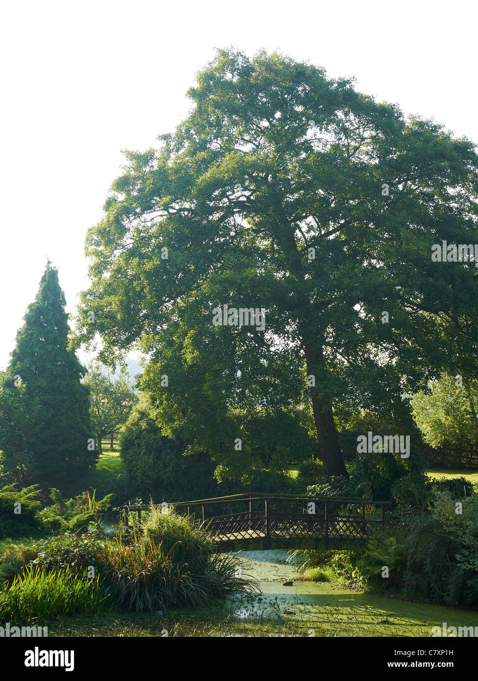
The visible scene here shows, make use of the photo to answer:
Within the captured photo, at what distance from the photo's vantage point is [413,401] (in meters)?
28.8

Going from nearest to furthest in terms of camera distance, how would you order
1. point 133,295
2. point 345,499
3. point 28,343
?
1. point 345,499
2. point 133,295
3. point 28,343

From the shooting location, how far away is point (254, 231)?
20312mm

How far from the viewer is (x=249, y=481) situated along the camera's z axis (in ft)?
64.6

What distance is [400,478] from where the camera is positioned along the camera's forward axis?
17.8 metres

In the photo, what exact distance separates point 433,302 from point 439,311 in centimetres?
61

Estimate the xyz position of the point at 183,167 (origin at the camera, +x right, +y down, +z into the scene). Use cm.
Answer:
(-200, -617, 1973)

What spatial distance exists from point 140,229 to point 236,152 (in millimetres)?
4429

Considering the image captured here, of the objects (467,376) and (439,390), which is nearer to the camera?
(467,376)

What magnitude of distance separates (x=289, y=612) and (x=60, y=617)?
14.3ft

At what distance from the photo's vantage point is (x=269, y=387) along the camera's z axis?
17562 millimetres

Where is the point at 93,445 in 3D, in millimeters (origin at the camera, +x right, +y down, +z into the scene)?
(-8018, 5764, 30438)

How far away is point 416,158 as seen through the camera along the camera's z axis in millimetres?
18531

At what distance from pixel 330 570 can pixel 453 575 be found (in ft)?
14.0

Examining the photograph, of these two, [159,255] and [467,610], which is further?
[159,255]

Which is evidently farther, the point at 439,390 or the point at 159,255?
the point at 439,390

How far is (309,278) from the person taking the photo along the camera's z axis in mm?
17828

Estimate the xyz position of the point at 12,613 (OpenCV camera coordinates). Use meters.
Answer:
(-3.70, 4.46, 9.02)

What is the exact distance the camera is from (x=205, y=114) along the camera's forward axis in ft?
68.1

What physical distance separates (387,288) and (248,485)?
37.3 ft

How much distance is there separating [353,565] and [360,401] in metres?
4.59

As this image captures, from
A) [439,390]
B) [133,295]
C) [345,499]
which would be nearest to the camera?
[345,499]

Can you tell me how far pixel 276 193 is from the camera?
731 inches
